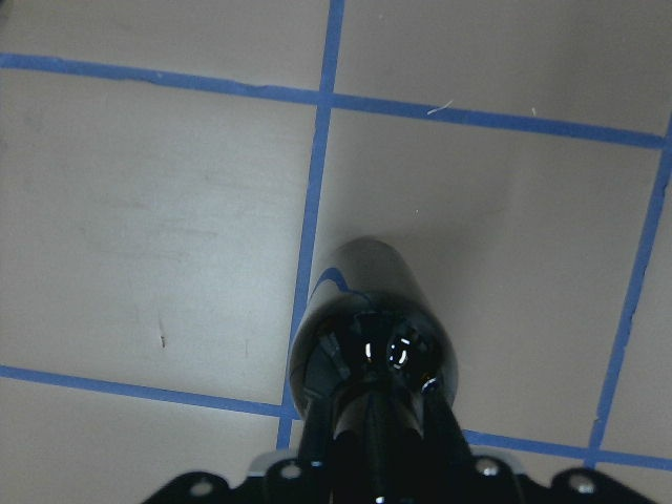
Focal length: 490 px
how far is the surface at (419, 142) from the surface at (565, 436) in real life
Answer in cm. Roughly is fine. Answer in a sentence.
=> The distance is about 25 cm.
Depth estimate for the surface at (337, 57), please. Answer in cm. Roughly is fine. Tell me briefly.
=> 33 cm or so.
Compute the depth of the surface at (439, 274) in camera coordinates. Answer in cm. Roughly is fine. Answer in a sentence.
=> Its depth is about 36 cm.
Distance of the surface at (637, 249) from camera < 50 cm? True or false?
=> true
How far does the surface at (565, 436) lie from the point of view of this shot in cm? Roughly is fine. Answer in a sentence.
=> I'd estimate 38 cm.
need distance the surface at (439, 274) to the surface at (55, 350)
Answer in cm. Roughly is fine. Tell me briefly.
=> Approximately 31 cm.
